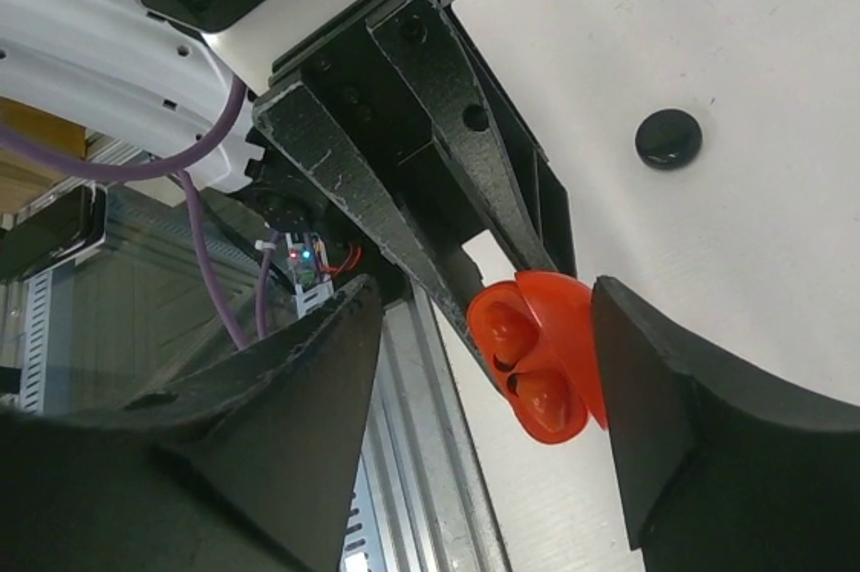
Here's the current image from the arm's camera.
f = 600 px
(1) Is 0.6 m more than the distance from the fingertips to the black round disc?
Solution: yes
